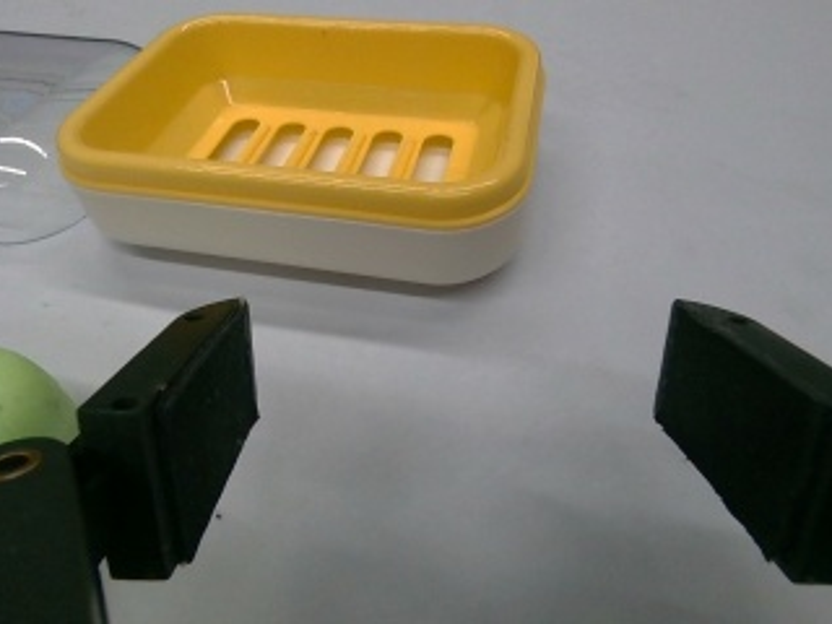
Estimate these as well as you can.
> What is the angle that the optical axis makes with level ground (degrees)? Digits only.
50
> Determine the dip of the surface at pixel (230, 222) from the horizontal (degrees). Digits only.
85
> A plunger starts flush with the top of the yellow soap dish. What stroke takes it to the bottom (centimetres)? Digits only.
2.9
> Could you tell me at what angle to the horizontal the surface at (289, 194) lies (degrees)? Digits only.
71
